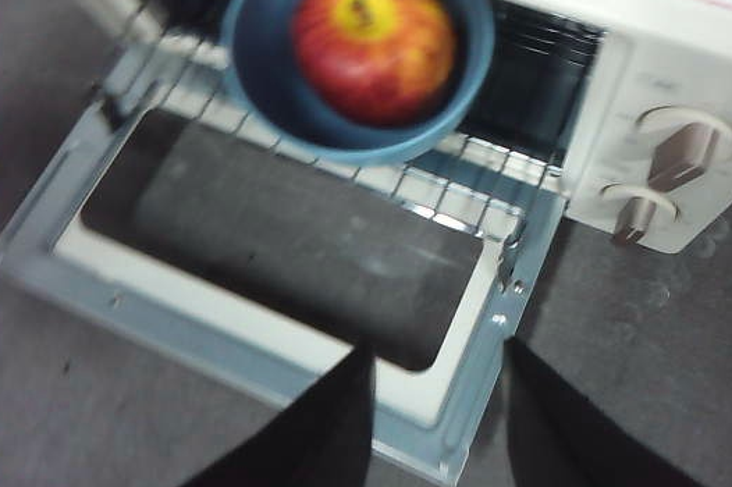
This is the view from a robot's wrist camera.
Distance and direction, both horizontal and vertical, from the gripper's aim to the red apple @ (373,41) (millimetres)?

left by 28 / up by 42

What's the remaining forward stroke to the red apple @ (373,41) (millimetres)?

178

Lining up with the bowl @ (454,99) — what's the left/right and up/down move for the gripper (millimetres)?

right by 8 / up by 15

